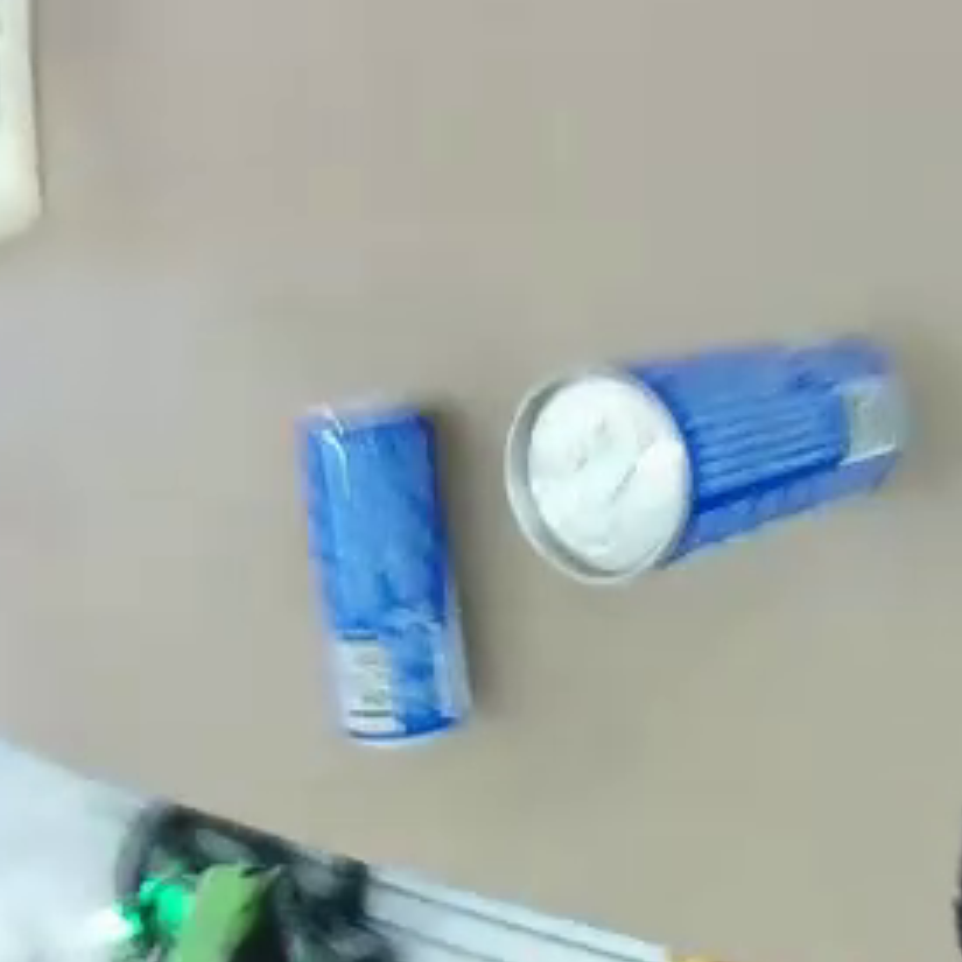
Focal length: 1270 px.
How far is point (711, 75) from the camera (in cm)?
41.7
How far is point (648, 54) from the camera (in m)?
0.43
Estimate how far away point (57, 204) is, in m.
0.65
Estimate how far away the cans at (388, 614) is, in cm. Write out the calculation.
True span ≈ 12.8 cm
Edges: (362, 412), (405, 739)
Span in pixels = √((405 - 362)² + (739 - 412)²) = 330 px
Depth = focal length · true span / span in pixels = 1270 · 12.8 / 330 = 49.3 cm
